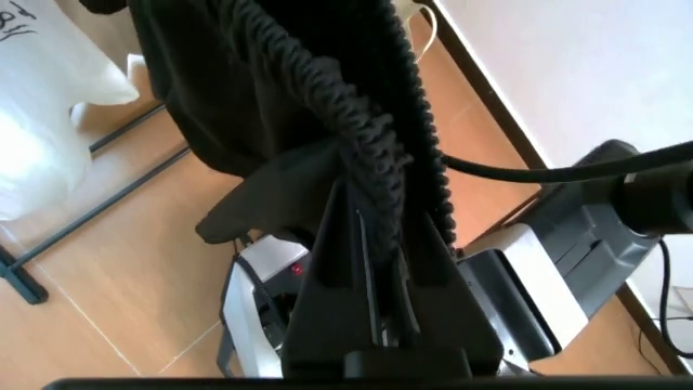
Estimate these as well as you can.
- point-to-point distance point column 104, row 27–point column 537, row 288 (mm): 1139
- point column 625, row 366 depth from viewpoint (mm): 1621
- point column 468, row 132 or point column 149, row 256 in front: point column 149, row 256
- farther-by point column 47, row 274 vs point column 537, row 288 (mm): 640
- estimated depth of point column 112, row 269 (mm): 1064
